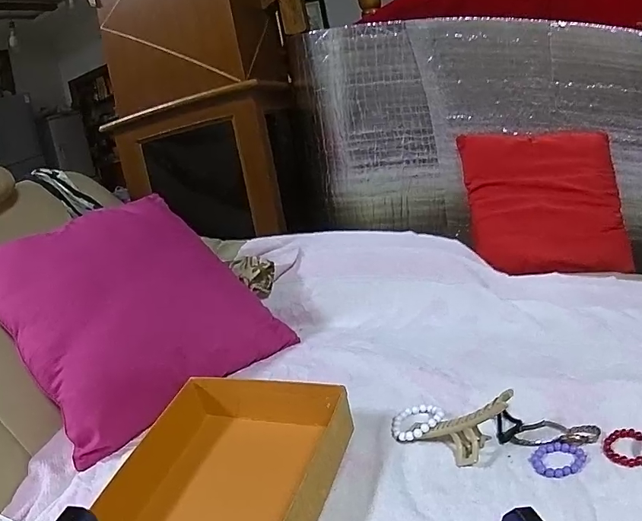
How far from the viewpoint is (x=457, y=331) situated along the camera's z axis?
0.681 m

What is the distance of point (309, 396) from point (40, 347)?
35.1cm

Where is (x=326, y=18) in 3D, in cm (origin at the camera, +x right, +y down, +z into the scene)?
(8.2, -233.7, 402.7)

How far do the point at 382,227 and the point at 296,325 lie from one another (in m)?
0.567

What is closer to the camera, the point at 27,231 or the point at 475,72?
the point at 27,231

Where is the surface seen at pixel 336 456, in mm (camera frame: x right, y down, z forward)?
(16, 188, 420)

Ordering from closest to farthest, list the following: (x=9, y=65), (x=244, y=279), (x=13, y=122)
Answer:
(x=244, y=279), (x=13, y=122), (x=9, y=65)

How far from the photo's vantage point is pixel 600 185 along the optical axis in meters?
0.988

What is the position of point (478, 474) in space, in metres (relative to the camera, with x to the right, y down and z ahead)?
(0.156, 0.199, 0.398)

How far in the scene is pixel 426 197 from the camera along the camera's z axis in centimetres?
124.9

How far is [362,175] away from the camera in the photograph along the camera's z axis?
127.5cm

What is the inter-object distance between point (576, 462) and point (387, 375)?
0.270 metres

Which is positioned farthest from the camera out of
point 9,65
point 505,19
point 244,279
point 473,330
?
point 9,65

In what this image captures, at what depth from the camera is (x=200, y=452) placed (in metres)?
0.479

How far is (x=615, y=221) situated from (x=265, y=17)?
1036 millimetres

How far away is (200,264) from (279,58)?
777 millimetres

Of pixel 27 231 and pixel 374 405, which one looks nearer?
pixel 374 405

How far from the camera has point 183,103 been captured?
1.049m

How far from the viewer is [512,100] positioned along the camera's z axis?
1084mm

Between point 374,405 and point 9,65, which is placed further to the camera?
point 9,65

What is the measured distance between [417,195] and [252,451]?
94.0 cm

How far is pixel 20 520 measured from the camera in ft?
1.352

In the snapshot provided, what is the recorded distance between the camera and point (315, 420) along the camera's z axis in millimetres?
485
